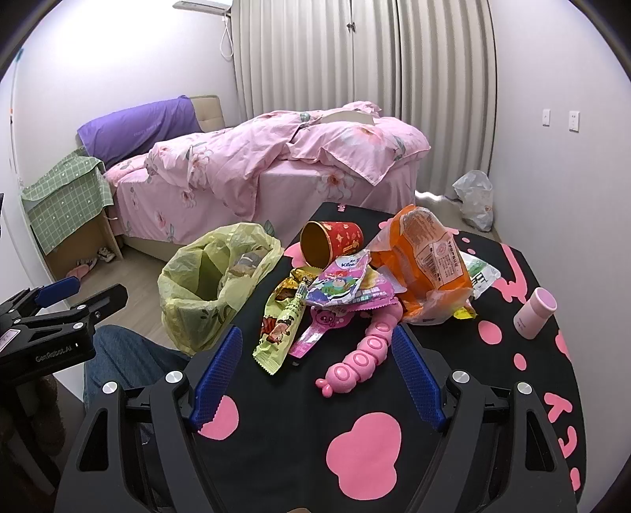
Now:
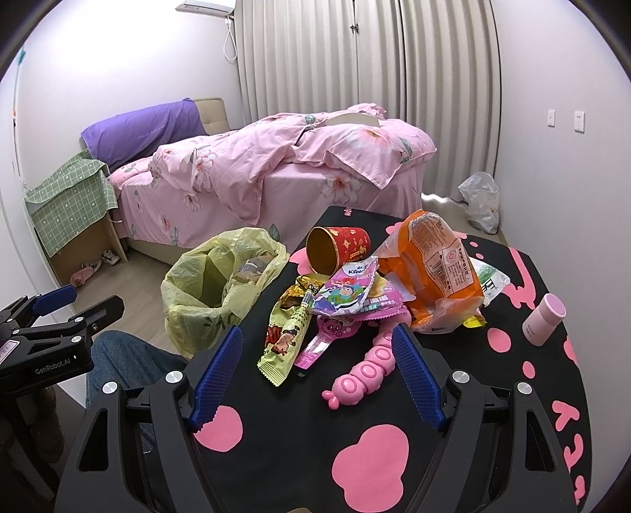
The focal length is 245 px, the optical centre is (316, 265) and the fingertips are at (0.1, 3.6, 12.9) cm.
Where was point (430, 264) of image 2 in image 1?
[421, 257]
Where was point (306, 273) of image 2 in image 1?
[300, 266]
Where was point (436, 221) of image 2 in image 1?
[426, 216]
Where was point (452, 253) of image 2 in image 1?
[442, 246]
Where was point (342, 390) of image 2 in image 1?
[335, 378]
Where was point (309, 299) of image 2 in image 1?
[303, 291]
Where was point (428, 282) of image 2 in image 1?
[419, 275]
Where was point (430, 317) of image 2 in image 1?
[421, 309]
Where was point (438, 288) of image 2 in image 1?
[429, 280]
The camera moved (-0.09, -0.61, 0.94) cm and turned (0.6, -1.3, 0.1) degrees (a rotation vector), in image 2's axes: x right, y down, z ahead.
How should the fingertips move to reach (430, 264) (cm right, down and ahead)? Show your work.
Same point in image 1: (421, 257)
Lens distortion: small
Corrected for the turn = (421, 257) rotated by (-0.6, 1.3, -0.1) degrees = (428, 259)
Parallax in y = 259 - 264 = -5 px, too small to triangulate
Estimated depth ≈ 27.2 cm
Right of the camera ≈ 13.8 cm
Down from the camera ≈ -0.1 cm
From the fingertips = (right, down, depth) - fingertips = (13.8, -0.1, 27.2) - (0.1, 3.6, 12.9) = (13.7, -3.7, 14.3) cm
Between the fingers? no
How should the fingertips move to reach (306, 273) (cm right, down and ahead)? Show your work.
Same point in image 1: (300, 266)
Lens distortion: small
Corrected for the turn = (300, 266) rotated by (-0.6, 1.3, -0.1) degrees = (306, 269)
Parallax in y = 269 - 273 = -4 px, too small to triangulate
Estimated depth ≈ 32.8 cm
Right of the camera = (x - centre x) × depth / focal length = (306 - 316) × 32.8 / 245 = -1.3 cm
Down from the camera = (y - centre y) × depth / focal length = (273 - 265) × 32.8 / 245 = 1.1 cm
From the fingertips = (right, down, depth) - fingertips = (-1.3, 1.1, 32.8) - (0.1, 3.6, 12.9) = (-1.4, -2.5, 19.9) cm
Between the fingers? no
